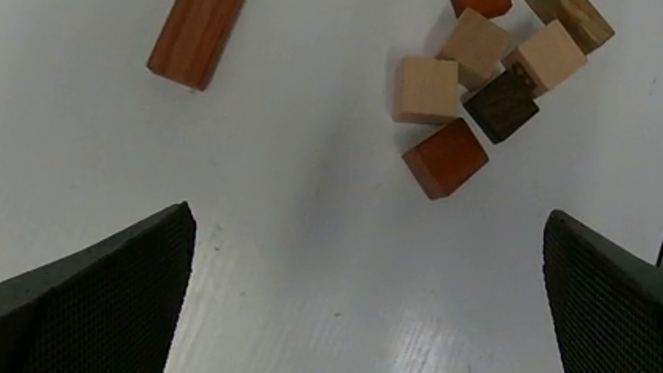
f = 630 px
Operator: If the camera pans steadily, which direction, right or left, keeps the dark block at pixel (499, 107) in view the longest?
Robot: Right.
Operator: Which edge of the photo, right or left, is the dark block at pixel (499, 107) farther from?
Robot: Left.
